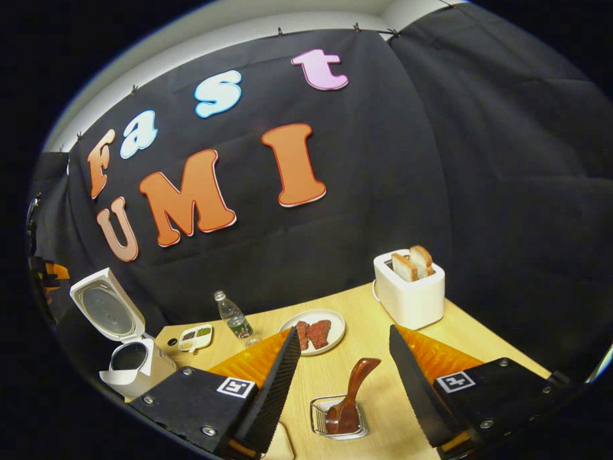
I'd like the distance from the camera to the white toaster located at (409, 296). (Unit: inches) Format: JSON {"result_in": 15.3}
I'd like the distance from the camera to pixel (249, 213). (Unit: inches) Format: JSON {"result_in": 27.5}
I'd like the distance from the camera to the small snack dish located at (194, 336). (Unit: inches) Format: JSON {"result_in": 24.7}
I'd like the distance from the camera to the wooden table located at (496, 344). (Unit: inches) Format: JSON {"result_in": 9.6}
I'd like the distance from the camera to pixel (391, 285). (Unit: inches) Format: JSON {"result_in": 17.7}
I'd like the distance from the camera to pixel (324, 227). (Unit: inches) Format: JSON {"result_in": 28.6}
